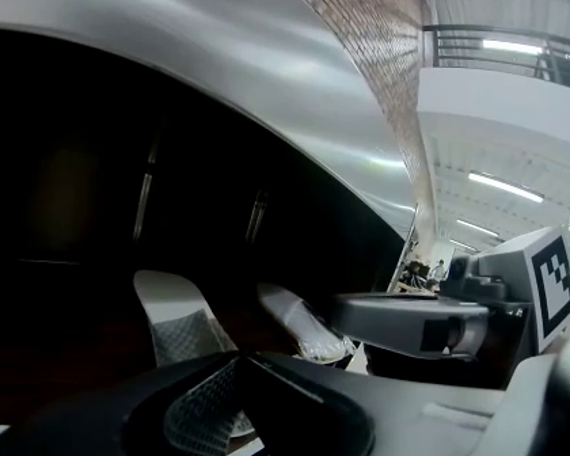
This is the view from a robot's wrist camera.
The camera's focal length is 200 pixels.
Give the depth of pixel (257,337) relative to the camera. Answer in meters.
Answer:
0.325
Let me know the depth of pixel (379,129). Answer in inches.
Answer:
6.9
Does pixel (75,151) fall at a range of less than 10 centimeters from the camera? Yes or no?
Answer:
no
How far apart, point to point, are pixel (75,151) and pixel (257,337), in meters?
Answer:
0.516
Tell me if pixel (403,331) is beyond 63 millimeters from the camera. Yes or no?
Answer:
yes
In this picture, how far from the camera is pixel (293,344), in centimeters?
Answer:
31.6
